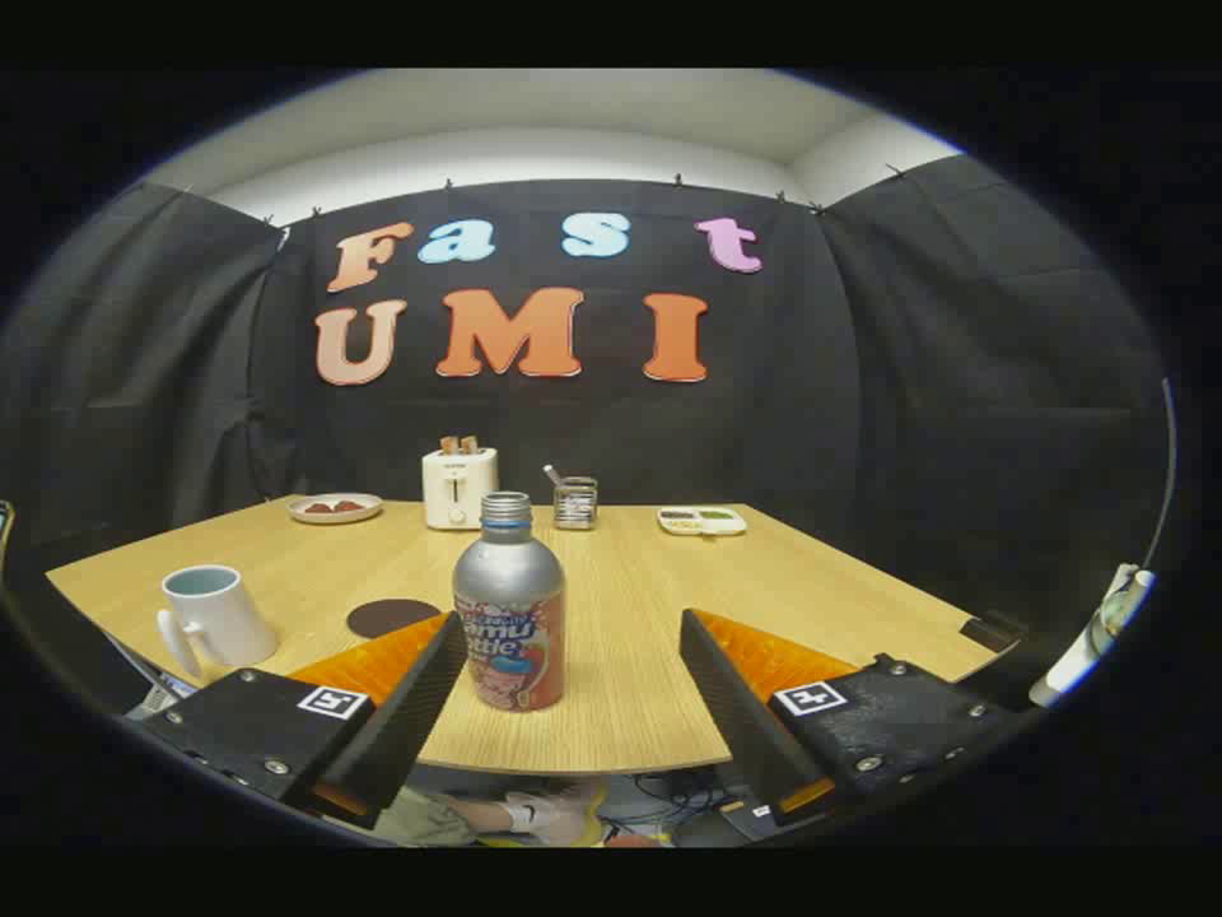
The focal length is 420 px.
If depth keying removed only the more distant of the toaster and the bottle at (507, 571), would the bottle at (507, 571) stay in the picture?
Yes.
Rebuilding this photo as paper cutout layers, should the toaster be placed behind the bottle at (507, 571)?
Yes.
